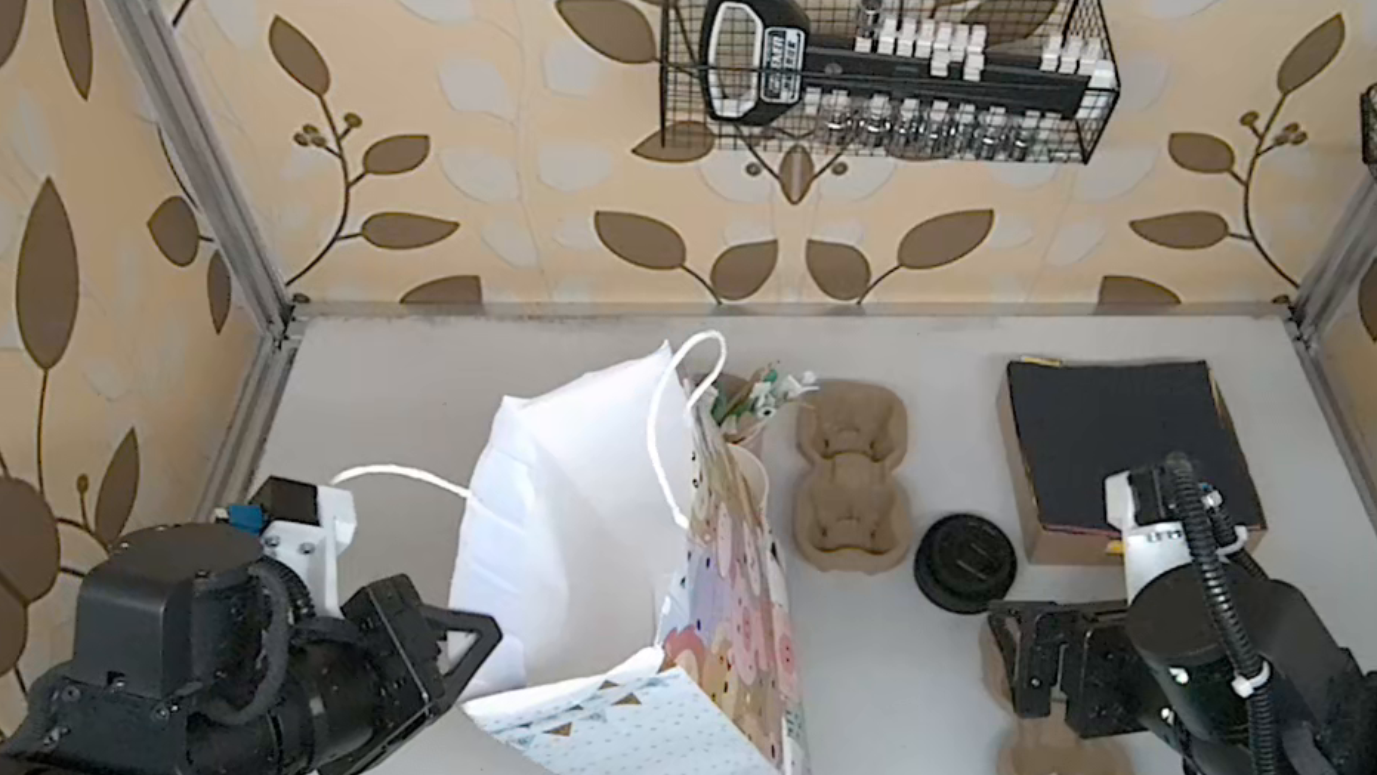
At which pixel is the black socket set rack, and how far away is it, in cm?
(902, 71), 85.2 cm
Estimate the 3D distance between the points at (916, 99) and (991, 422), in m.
0.37
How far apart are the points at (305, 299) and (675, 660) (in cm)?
89.7
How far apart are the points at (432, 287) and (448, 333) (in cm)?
6.9
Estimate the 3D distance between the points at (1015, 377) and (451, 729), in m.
0.72
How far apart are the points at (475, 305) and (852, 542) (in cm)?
54.0
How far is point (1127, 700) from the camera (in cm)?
57.1
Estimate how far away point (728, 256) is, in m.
1.21
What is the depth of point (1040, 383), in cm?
109.2
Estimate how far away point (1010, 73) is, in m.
0.85
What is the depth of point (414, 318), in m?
1.23
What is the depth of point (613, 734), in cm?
59.7
